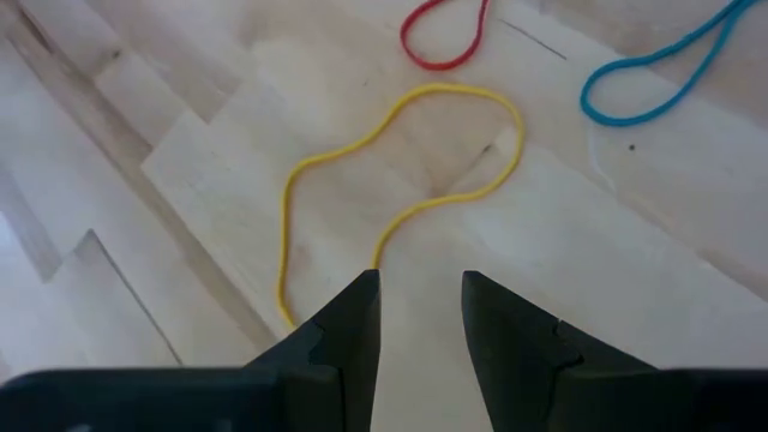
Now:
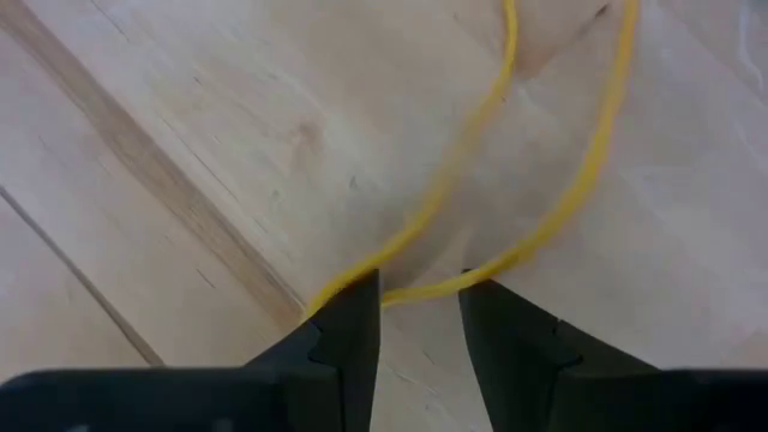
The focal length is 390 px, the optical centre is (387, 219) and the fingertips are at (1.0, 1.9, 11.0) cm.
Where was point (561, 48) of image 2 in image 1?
[459, 177]
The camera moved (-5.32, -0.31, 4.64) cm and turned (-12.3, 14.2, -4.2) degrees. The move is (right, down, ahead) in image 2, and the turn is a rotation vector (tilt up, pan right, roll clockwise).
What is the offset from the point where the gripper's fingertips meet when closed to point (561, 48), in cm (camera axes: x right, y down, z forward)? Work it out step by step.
Same point in image 1: (459, 177)
Lens distortion: small
Without the rotation = (459, 177) rotated by (12.3, -14.2, 4.2) degrees = (368, 92)
Parallax in x = 368 - 561 = -193 px
Pixels from centre = 368 - 387 = -19 px
Depth = (focal length · move right - pixels from centre · move ahead) / parallax = (390 · (-5.32) - (-19) · 4.64) / (-193) = (-2074.8 - (-88.16)) / (-193) = -1986.64 / (-193) = 10.3 cm
Right of the camera = (x - centre x) · depth / focal length = (561 - 387) · 10.3 / 390 = 4.6 cm
Down from the camera = (y - centre y) · depth / focal length = (48 - 219) · 10.3 / 390 = -4.5 cm
From the fingertips = (right, down, depth) - fingertips = (4.6, -4.5, 10.3) - (1.0, 1.9, 11.0) = (3.6, -6.4, -0.7) cm
Between the fingers? no
